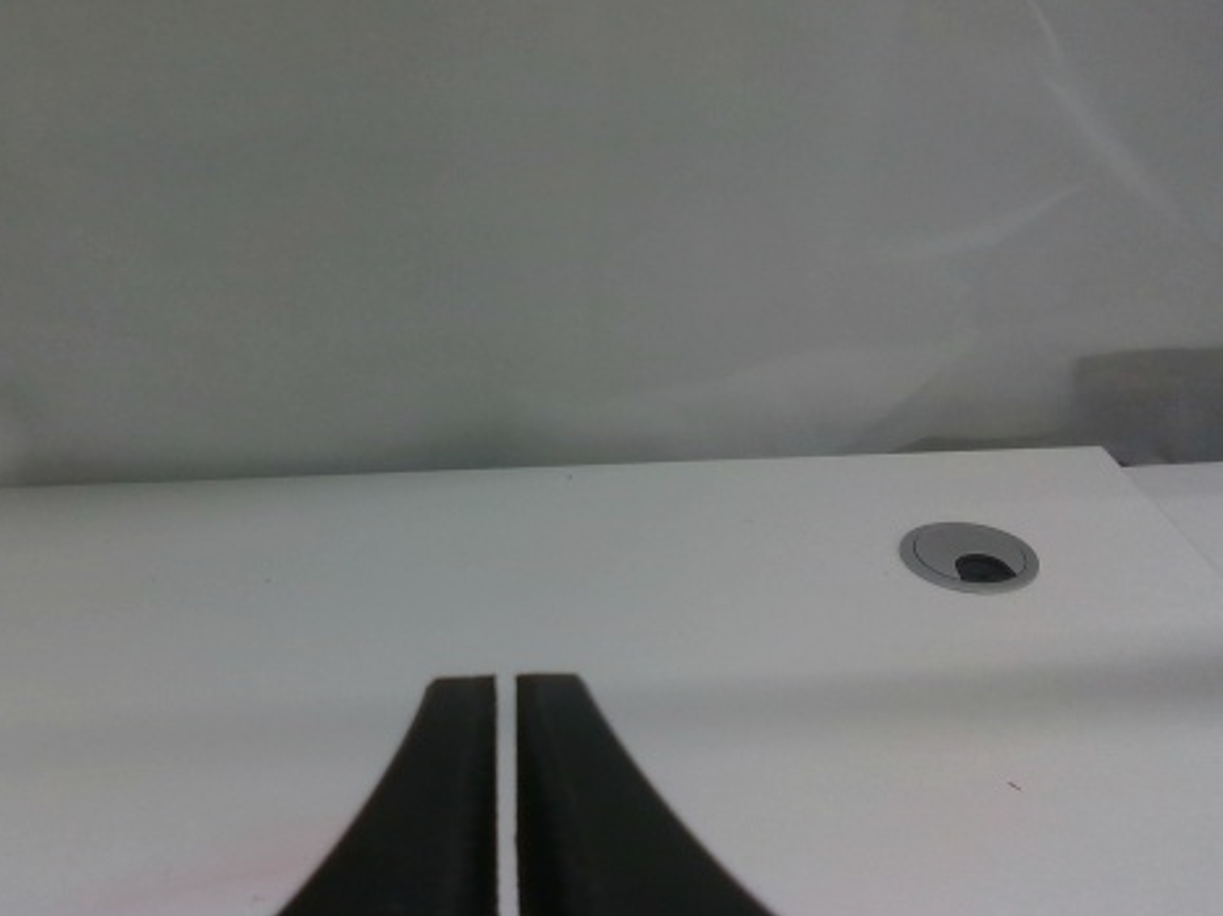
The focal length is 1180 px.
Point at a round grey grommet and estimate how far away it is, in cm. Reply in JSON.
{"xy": [972, 560], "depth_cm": 50.4}
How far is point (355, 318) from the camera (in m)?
0.58
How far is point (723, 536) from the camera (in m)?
0.54
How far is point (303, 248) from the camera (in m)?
0.57
